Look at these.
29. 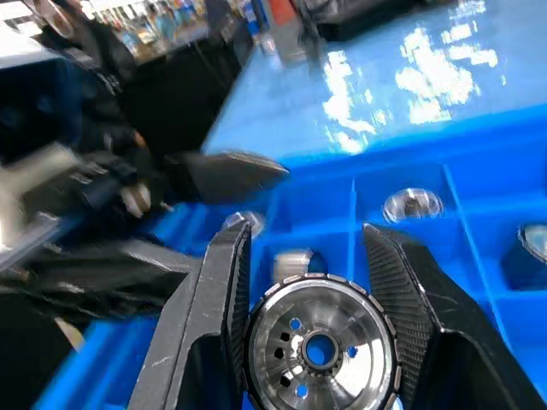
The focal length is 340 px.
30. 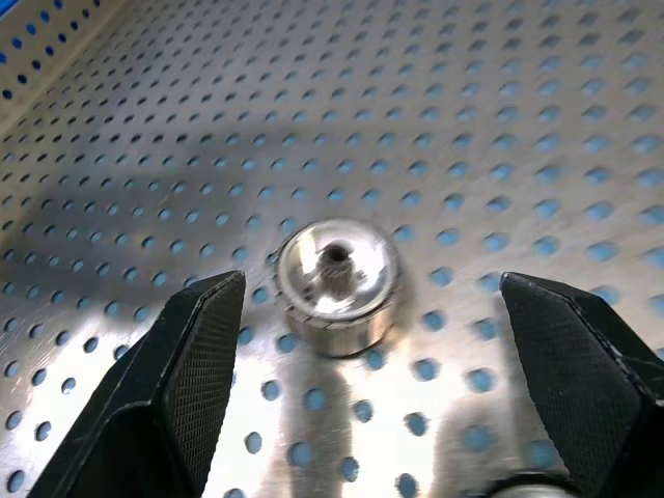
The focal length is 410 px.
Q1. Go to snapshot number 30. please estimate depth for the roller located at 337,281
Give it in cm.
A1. around 11.0 centimetres

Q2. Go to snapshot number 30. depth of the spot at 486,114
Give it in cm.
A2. around 16.3 centimetres

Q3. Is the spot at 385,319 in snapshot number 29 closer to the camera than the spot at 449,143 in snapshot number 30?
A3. yep

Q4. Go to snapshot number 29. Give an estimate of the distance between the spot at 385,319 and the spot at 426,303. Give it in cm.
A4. around 1.9 centimetres

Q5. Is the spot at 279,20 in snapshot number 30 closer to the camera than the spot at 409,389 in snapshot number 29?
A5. nope

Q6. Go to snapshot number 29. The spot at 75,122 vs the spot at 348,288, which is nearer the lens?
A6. the spot at 348,288

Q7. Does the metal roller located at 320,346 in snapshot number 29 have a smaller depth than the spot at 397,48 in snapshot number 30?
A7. yep

